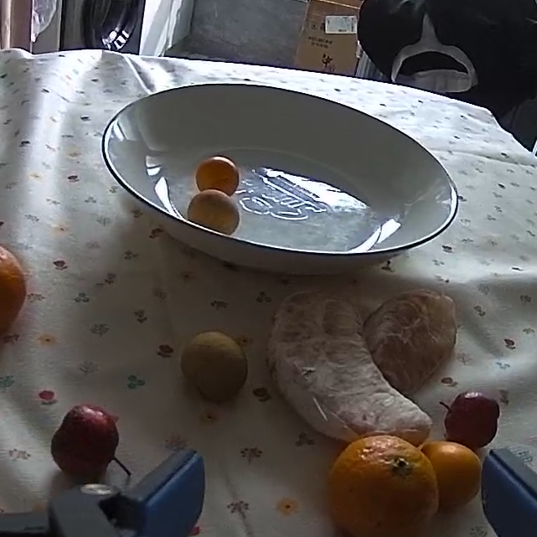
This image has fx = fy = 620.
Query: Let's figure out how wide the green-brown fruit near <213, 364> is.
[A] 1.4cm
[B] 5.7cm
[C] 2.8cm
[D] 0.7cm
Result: C
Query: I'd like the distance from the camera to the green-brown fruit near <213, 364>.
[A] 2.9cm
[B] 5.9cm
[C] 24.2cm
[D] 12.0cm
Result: C
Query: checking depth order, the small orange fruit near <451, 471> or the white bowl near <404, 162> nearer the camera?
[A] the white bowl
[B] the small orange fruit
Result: B
